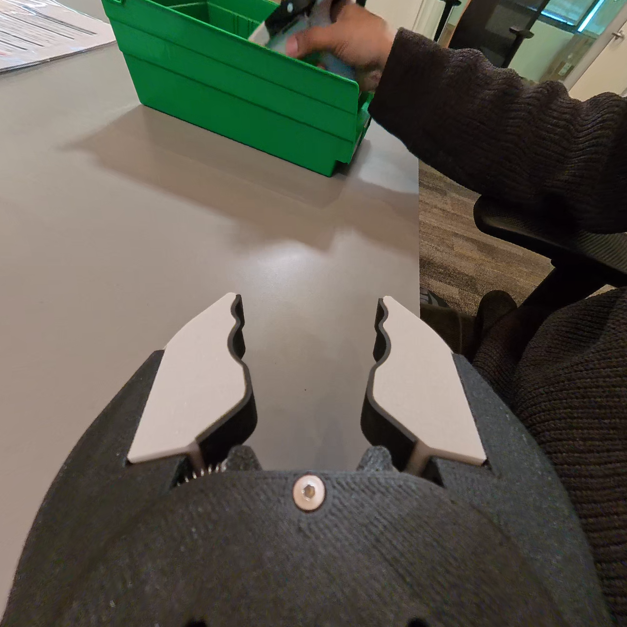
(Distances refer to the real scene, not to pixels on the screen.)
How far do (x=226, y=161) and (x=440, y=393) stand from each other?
1.128 feet

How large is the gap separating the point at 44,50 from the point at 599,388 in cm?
71.5

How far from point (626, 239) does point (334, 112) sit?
367 mm

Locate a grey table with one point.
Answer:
(136,254)

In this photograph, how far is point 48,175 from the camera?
24.0 centimetres

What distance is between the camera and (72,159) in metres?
0.258

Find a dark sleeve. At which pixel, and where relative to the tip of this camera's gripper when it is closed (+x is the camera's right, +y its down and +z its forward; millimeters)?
(451, 98), offset (138, -204, 116)

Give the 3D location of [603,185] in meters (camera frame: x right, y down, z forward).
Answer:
(0.271, -0.119, 0.246)

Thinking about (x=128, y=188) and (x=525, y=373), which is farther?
(x=128, y=188)

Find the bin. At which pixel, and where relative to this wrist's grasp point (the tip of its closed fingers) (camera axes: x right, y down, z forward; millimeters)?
(237, 95), offset (-83, -235, 150)

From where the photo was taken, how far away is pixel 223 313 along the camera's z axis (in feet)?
0.357

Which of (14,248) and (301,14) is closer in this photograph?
(14,248)

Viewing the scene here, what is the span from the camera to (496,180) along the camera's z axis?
0.914 feet

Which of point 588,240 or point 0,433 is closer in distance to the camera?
point 0,433

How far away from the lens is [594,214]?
262 mm

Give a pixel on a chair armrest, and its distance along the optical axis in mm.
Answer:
(542, 237), 277 mm

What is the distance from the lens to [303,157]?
331mm

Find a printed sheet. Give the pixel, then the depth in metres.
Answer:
(37, 37), 0.375 metres

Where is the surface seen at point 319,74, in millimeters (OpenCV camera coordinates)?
(6, -231, 255)

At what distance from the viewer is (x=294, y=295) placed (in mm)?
227

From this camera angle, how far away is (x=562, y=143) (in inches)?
9.66

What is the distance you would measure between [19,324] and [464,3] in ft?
15.123
